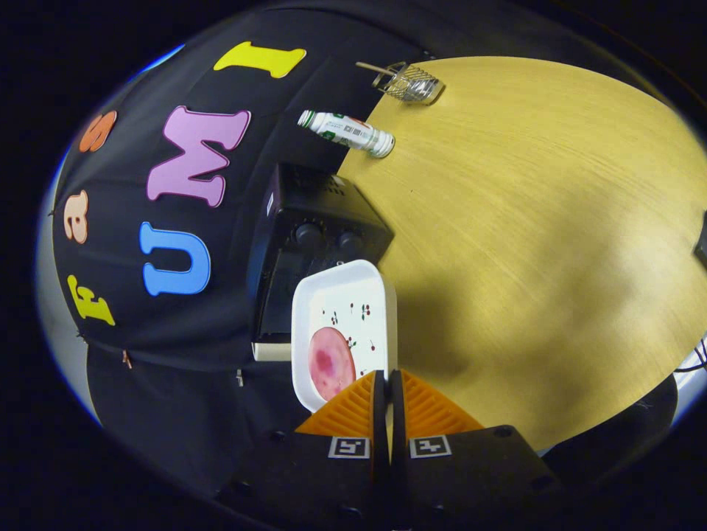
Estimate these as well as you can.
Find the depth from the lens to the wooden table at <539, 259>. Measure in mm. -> about 185 mm
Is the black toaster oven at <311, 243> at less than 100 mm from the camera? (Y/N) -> N
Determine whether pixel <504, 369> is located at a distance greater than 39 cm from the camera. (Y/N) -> N
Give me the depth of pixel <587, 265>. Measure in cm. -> about 13.9 cm
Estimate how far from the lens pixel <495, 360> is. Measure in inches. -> about 8.2 in
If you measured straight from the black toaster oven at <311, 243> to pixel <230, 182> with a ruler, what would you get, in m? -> about 0.551 m
